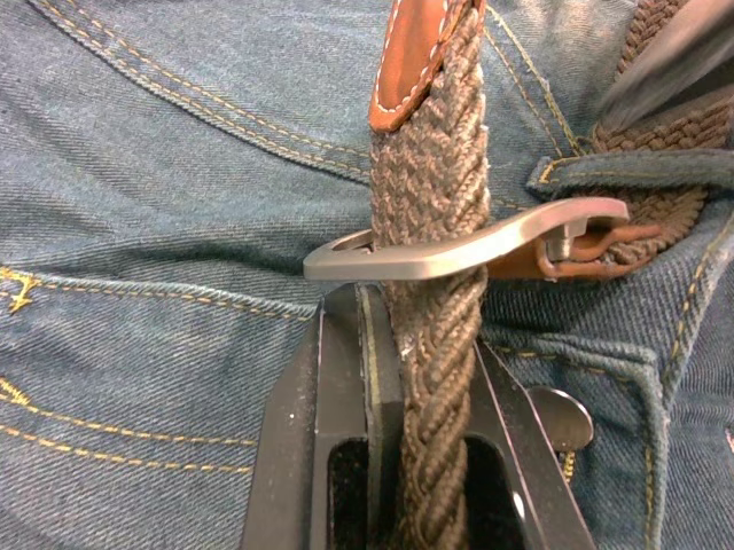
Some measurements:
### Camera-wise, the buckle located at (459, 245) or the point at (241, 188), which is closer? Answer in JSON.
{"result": "buckle located at (459, 245)"}

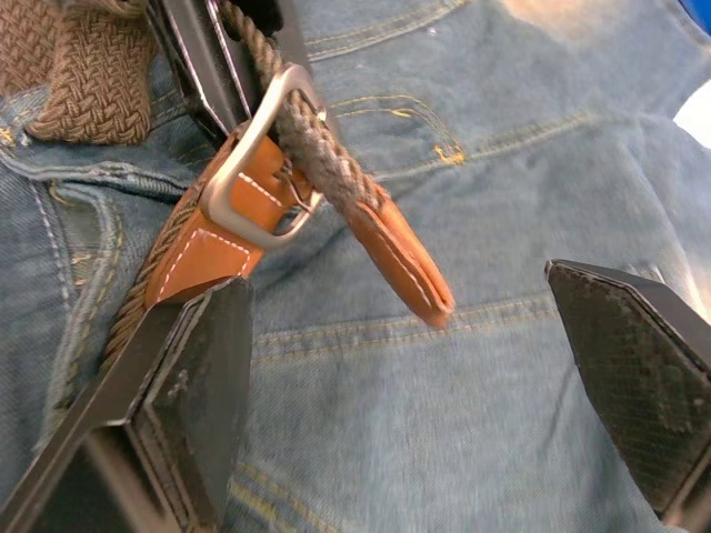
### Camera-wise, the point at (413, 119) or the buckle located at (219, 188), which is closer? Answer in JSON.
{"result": "buckle located at (219, 188)"}

